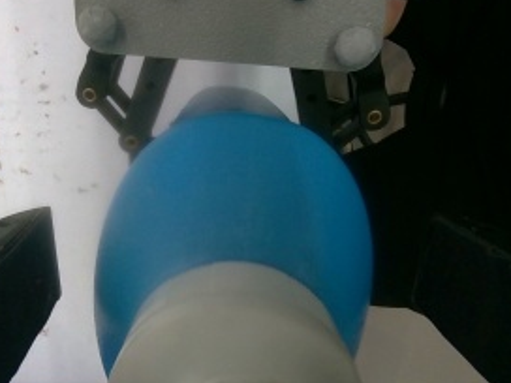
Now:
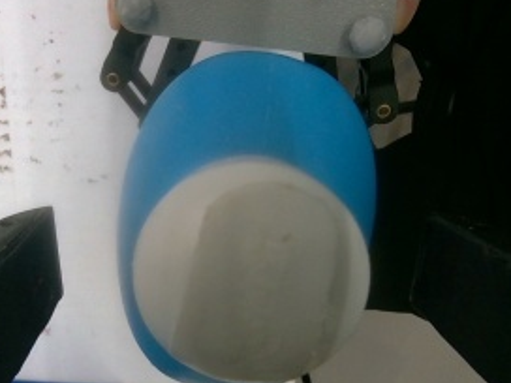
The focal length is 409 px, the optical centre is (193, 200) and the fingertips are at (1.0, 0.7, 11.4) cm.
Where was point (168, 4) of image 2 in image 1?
[134, 20]
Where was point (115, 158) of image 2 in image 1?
[103, 168]
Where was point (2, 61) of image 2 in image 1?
out of view
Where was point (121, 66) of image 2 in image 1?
[96, 81]
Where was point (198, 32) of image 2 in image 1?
[170, 49]
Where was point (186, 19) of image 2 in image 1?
[156, 36]
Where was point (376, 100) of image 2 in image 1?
[366, 106]
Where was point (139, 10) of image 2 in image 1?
[102, 29]
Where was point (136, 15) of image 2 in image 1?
[99, 35]
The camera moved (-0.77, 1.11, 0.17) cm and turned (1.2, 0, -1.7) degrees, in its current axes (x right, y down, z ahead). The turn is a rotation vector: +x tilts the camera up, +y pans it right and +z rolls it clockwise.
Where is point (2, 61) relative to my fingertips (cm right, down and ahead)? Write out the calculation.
Match in image 1: out of view, so can't triangulate
Depth ~ 29.2 cm
Right of the camera ~ -13.8 cm
Down from the camera ~ -10.0 cm
Offset = (right, down, depth) - fingertips = (-13.8, -10.0, 29.2) - (1.0, 0.7, 11.4) = (-14.8, -10.7, 17.8) cm
Would closing now pinch that exact spot? no
